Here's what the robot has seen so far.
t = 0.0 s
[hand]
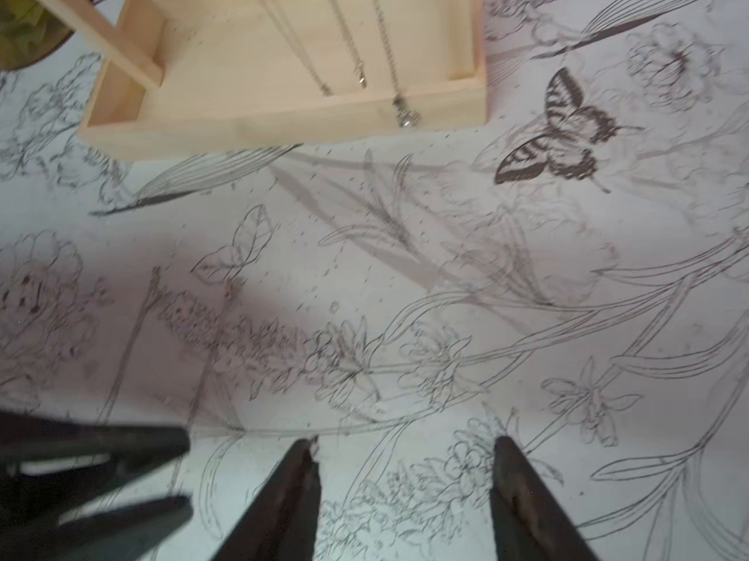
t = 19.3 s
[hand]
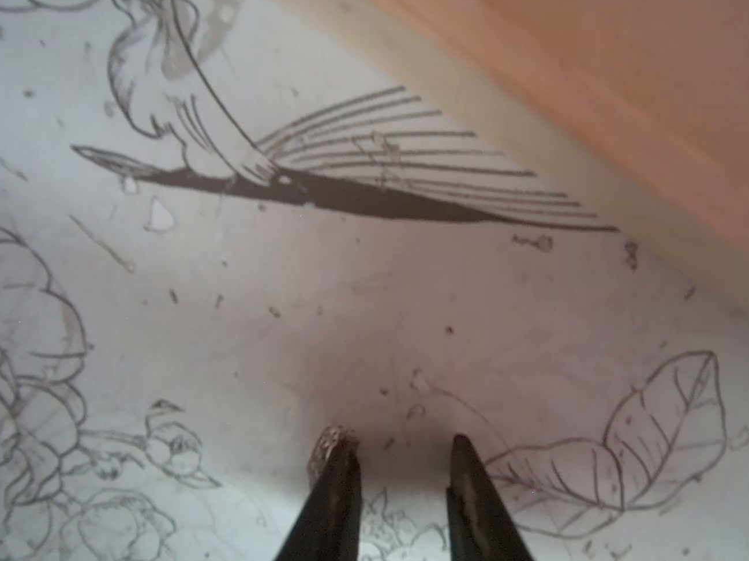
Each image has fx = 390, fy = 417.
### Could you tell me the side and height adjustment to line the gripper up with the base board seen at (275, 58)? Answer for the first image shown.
left 4 inches; up 3 inches

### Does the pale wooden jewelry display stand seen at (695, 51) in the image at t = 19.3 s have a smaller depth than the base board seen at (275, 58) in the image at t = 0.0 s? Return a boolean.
true

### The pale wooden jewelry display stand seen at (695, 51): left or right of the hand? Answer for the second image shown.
right

